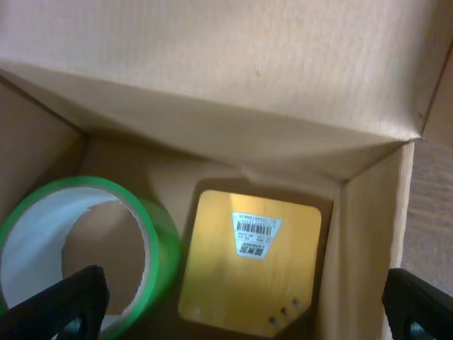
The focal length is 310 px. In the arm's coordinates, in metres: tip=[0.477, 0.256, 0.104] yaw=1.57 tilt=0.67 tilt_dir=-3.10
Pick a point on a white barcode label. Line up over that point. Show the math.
White barcode label: at (256, 228)
Going straight down, the gripper lands at: (251, 263)
Error right in the image ≈ 0.003 m
Error up in the image ≈ 0.021 m
Image right, in the arm's axes = (cos(yaw), sin(yaw)) = (cos(1.57), sin(1.57)) = (0.001, 1.000)
Image up, in the arm's axes = (-sin(yaw), cos(yaw)) = (-1.000, 0.001)
Move = error right · image right + error up · image up = 0.003 · (0.001, 1.000) + 0.021 · (-1.000, 0.001) = (-0.021, 0.003) m
Goal = tip + move = (0.477, 0.256) + (-0.021, 0.003) = (0.456, 0.259) m
Distance to move = √((-0.021)² + 0.003²) = 0.021 m
Lined up already (within 0.02 m)? 0.021 ≥ 0.02, so no
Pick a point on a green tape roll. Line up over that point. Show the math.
Green tape roll: at (36, 223)
Going straight down, the gripper lands at: (251, 263)
Error right in the image ≈ -0.122 m
Error up in the image ≈ 0.021 m
Image right, in the arm's axes = (cos(yaw), sin(yaw)) = (cos(1.57), sin(1.57)) = (0.001, 1.000)
Image up, in the arm's axes = (-sin(yaw), cos(yaw)) = (-1.000, 0.001)
Move = error right · image right + error up · image up = -0.122 · (0.001, 1.000) + 0.021 · (-1.000, 0.001) = (-0.021, -0.122) m
Goal = tip + move = (0.477, 0.256) + (-0.021, -0.122) = (0.456, 0.134) m
Distance to move = √((-0.021)² + (-0.122)²) = 0.124 m
Lined up already (within 0.02 m)? 0.124 ≥ 0.02, so no
